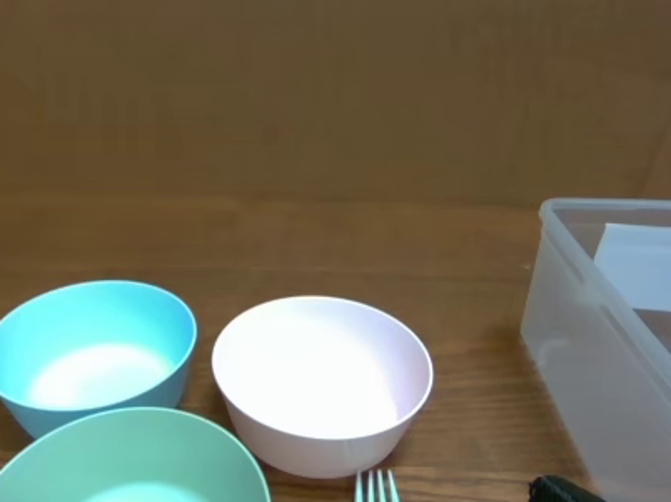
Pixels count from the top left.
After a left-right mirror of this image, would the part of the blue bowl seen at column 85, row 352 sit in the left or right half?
right
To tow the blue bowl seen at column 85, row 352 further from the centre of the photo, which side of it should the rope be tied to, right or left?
left
